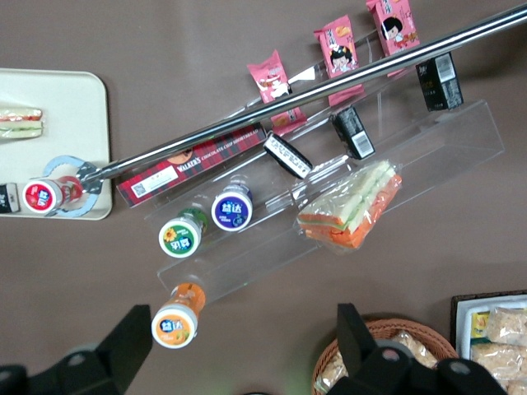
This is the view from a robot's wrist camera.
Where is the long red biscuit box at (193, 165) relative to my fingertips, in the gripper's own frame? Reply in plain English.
Shift 4.1 inches to the left, 2.4 inches up and 13.0 inches forward.
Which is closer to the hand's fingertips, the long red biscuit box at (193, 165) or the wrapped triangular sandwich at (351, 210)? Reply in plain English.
The wrapped triangular sandwich sits closer.
